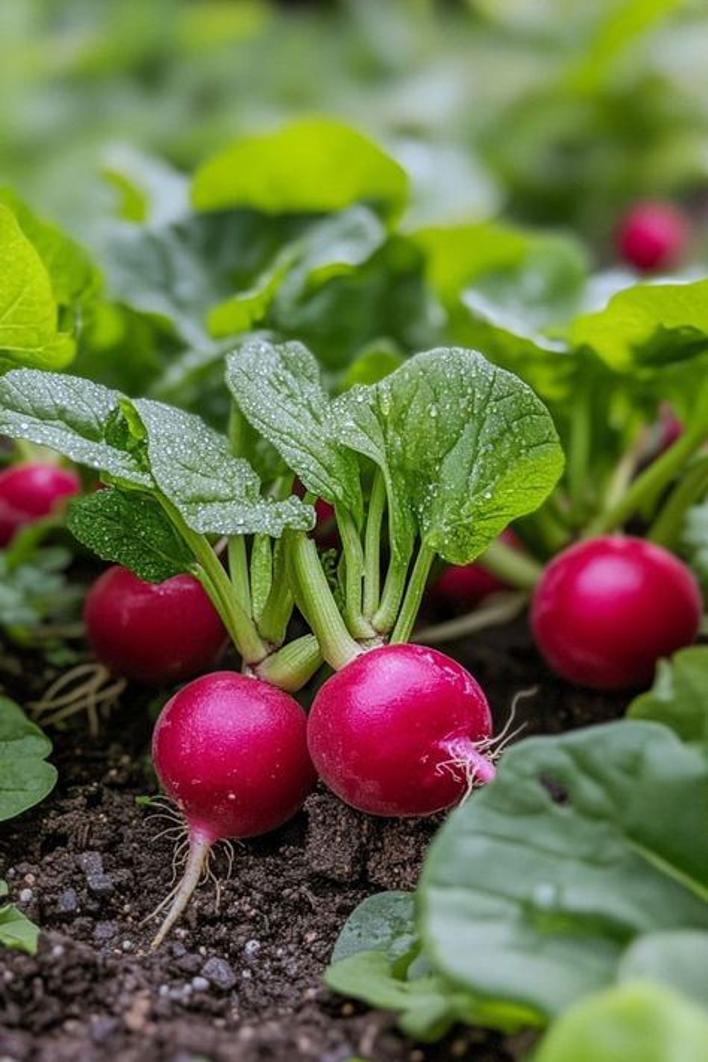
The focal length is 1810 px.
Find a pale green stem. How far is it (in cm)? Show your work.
Location: (220, 589)
Endpoints: (163, 495), (259, 659)
Size in the image = √((259 − 163)² + (659 − 495)²) = 190 px
Physical size ≈ 3.7 cm
Depth = focal length × physical size ÷ size in the image = 1810 × 3.7 ÷ 190 = 35.2 cm
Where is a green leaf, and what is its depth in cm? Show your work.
Location: (451, 450)
Endpoints: (356, 387), (532, 510)
Size in the image = √((532 − 356)² + (510 − 387)²) = 215 px
Physical size ≈ 4.1 cm
Depth = focal length × physical size ÷ size in the image = 1810 × 4.1 ÷ 215 = 34.5 cm
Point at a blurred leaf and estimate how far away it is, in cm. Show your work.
Location: (300, 172)
Endpoints: (194, 177), (401, 168)
Size in the image = √((401 − 194)² + (177 − 168)²) = 207 px
Physical size ≈ 5.3 cm
Depth = focal length × physical size ÷ size in the image = 1810 × 5.3 ÷ 207 = 46.3 cm
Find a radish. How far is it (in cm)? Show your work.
Location: (230, 767)
Endpoints: (156, 946), (254, 680)
Size in the image = √((254 − 156)² + (946 − 680)²) = 283 px
Physical size ≈ 5.4 cm
Depth = focal length × physical size ÷ size in the image = 1810 × 5.4 ÷ 283 = 34.5 cm
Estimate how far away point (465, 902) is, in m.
0.285
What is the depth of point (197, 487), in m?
0.330
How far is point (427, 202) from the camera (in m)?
0.555
